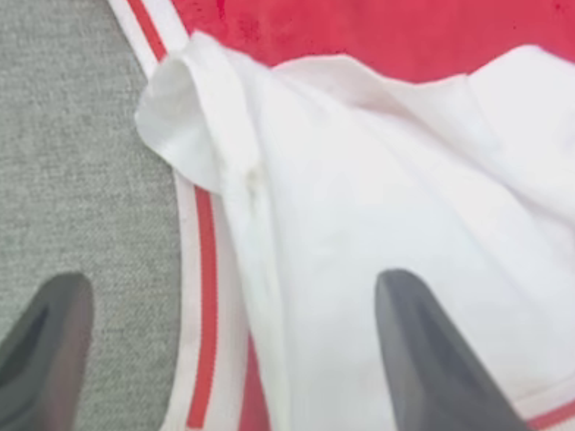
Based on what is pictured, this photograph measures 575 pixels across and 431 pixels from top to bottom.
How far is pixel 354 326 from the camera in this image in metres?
0.138

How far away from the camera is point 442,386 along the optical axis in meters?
0.082

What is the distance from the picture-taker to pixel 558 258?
0.520ft

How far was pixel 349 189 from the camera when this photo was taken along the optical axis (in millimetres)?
144

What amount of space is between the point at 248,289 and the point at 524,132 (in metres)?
0.079

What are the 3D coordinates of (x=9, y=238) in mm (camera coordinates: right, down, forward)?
(-64, 5, 163)

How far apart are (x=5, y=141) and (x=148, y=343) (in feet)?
0.201

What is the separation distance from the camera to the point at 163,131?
6.81 inches

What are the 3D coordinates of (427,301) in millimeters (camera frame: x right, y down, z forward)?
(18, 11, 94)

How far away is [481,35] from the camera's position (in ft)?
0.685

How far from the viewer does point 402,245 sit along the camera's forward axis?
145 mm

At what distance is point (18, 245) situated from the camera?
16.3 centimetres

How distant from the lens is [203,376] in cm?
15.4

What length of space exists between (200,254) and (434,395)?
0.094m

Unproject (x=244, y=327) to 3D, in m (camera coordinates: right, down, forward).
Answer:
(-0.009, 0.024, 0.155)

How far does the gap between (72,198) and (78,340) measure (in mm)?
82
